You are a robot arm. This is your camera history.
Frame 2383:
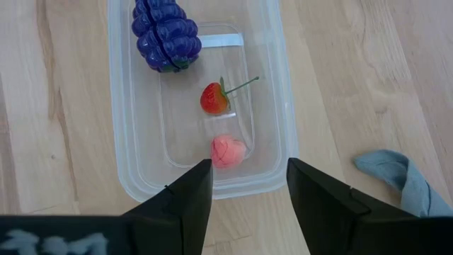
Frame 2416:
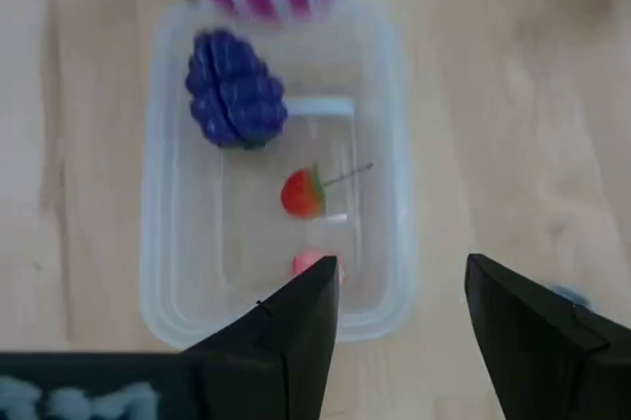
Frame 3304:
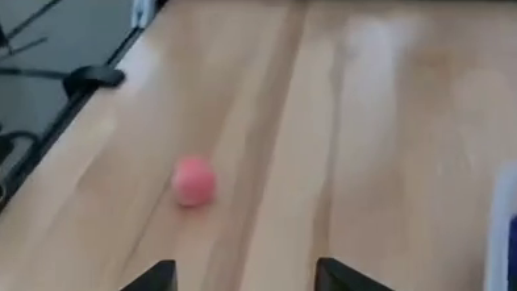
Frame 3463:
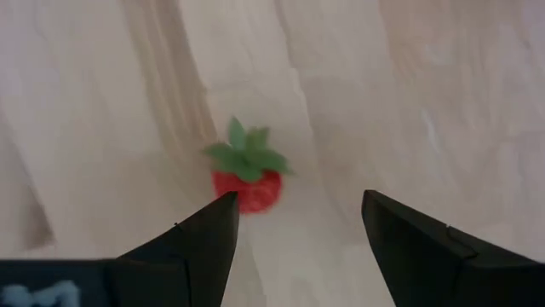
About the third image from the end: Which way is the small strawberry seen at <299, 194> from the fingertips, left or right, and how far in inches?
1.8 in to the left
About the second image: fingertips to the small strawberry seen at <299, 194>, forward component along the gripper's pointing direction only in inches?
4.2 in
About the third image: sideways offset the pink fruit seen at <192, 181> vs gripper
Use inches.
0.7 in to the left
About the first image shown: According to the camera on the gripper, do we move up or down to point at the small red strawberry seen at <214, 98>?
up
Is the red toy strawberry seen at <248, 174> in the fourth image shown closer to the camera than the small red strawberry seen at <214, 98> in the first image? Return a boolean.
true
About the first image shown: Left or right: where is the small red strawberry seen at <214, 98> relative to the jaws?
left
